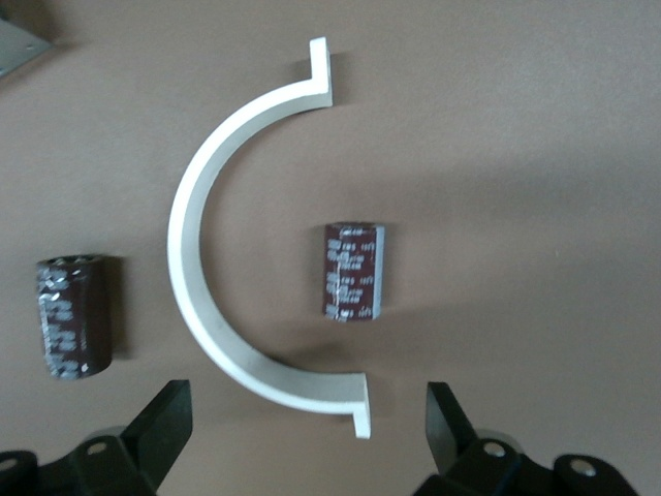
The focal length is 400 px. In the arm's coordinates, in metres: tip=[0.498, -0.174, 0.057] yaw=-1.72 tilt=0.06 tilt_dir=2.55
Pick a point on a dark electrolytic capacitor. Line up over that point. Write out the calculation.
Dark electrolytic capacitor: at (354, 243)
Spot straight below the gripper: (318, 345)
Error right in the picture ≈ 0.020 m
Error up in the picture ≈ 0.062 m
Picture right, in the arm's axes = (cos(yaw), sin(yaw)) = (cos(-1.72), sin(-1.72)) = (-0.149, -0.989)
Picture up, in the arm's axes = (-sin(yaw), cos(yaw)) = (0.989, -0.149)
Move = error right × picture right + error up × picture up = 0.020 × (-0.149, -0.989) + 0.062 × (0.989, -0.149) = (0.058, -0.029) m
New position = tip + move = (0.498, -0.174) + (0.058, -0.029) = (0.556, -0.203) m
Distance to move = √(0.058² + (-0.029)²) = 0.065 m
Lined up before the move (within 0.02 m)? 0.065 ≥ 0.02, so no
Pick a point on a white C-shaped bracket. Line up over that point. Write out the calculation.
White C-shaped bracket: at (322, 393)
Spot straight below the gripper: (318, 345)
Error right in the picture ≈ 0.003 m
Error up in the picture ≈ -0.021 m
Picture right, in the arm's axes = (cos(yaw), sin(yaw)) = (cos(-1.72), sin(-1.72)) = (-0.149, -0.989)
Picture up, in the arm's axes = (-sin(yaw), cos(yaw)) = (0.989, -0.149)
Move = error right × picture right + error up × picture up = 0.003 × (-0.149, -0.989) + (-0.021) × (0.989, -0.149) = (-0.021, 0.000) m
New position = tip + move = (0.498, -0.174) + (-0.021, 0.000) = (0.477, -0.174) m
Distance to move = √((-0.021)² + 0.000²) = 0.021 m
Lined up before the move (within 0.02 m)? 0.021 ≥ 0.02, so no
